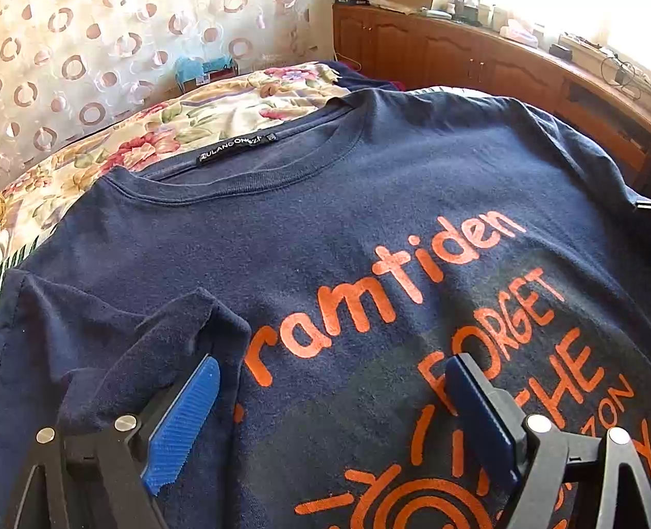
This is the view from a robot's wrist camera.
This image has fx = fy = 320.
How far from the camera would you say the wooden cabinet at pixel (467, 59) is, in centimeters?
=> Maybe 104.3 centimeters.
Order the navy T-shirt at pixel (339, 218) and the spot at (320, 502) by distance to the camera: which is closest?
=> Going with the spot at (320, 502).
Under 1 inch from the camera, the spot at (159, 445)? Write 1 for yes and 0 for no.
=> 0
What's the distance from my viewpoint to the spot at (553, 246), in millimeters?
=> I'd say 146 millimeters.
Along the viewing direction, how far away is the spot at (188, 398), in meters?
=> It's about 0.083 meters away.
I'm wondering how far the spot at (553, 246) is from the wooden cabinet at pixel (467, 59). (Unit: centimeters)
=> Best guess: 132.9 centimeters.
